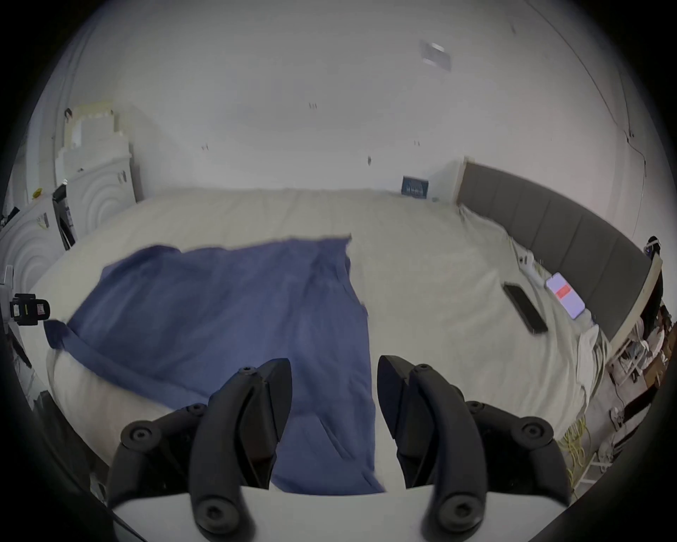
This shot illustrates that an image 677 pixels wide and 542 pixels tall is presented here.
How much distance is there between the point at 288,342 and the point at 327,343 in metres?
0.05

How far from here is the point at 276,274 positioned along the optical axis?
0.33 meters

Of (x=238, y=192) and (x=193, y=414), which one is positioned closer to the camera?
(x=193, y=414)

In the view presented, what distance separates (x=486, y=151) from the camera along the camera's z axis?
955 mm

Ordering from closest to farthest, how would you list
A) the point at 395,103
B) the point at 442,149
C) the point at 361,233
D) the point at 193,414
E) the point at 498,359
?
the point at 193,414 < the point at 498,359 < the point at 361,233 < the point at 395,103 < the point at 442,149

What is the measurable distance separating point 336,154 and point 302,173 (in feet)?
0.72

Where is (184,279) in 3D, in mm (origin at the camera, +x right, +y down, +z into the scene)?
(-286, 15, 302)

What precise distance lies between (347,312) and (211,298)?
22.3 cm

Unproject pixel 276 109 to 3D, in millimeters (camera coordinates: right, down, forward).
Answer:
(-332, -861, 802)

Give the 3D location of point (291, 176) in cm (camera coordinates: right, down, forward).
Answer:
(-26.5, -53.4, 102.8)

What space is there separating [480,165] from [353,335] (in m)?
1.16

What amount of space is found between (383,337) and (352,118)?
1.09m

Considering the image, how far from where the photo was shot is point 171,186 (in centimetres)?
93.8

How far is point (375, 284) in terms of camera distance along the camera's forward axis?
1.218 ft

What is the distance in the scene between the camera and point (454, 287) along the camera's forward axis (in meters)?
0.38

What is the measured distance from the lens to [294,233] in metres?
0.51

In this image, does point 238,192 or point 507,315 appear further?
point 238,192

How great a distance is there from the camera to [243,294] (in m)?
0.30

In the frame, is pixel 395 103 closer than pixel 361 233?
No

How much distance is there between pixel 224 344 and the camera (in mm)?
233

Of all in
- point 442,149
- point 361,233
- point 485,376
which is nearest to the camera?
point 485,376

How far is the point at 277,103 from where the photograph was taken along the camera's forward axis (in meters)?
0.78

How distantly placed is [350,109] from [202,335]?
1.16 m
